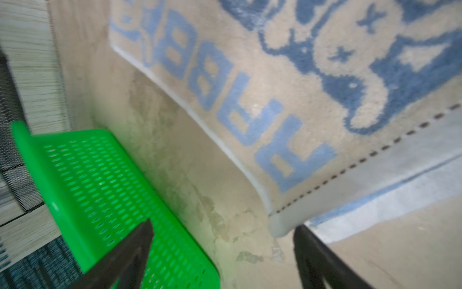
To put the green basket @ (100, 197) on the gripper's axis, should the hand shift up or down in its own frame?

down

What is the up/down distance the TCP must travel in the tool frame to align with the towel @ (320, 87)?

7.0 centimetres up

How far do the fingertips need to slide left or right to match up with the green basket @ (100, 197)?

15.3 centimetres left

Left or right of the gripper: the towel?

right

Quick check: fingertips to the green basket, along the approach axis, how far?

9.3 centimetres

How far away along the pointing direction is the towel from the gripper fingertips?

3.8 centimetres

